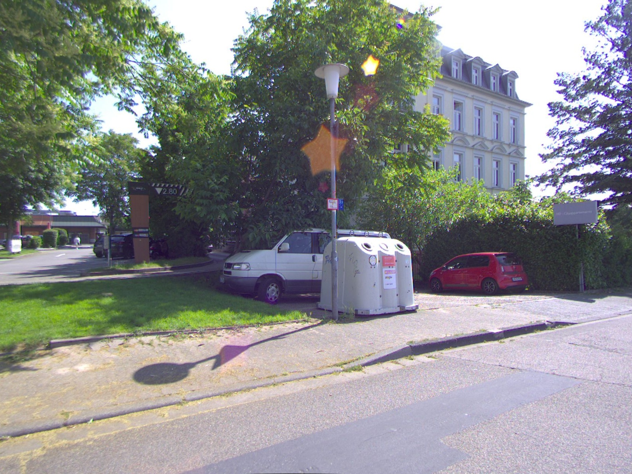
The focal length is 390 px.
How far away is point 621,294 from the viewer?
1202 cm

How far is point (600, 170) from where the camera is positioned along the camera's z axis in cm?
2362

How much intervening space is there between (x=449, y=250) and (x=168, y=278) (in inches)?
481

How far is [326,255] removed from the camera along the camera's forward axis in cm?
844

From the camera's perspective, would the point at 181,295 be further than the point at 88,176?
No

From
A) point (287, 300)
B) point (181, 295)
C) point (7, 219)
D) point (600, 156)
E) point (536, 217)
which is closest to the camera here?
point (181, 295)

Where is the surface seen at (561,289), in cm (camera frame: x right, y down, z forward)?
(802, 166, 1318)

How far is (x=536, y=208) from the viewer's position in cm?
1500

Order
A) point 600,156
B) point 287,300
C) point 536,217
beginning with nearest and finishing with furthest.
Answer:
1. point 287,300
2. point 536,217
3. point 600,156

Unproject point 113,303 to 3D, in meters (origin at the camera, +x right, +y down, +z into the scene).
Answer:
(-3.38, 1.06, 6.31)

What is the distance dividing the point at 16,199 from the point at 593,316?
3629 centimetres

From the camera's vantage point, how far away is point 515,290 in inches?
534

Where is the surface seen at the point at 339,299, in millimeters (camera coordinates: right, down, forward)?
(468, 1215, 7885)

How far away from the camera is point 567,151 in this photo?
2301cm

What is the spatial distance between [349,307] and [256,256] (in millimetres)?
2681

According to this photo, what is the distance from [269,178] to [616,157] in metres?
22.9

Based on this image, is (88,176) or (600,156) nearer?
(600,156)

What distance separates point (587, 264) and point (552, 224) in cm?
170

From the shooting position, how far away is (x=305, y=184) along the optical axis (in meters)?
10.7

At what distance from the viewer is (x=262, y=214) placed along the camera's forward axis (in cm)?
1182

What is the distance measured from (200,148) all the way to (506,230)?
38.6ft

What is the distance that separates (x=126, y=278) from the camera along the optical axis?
29.4ft

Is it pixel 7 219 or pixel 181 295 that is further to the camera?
pixel 7 219
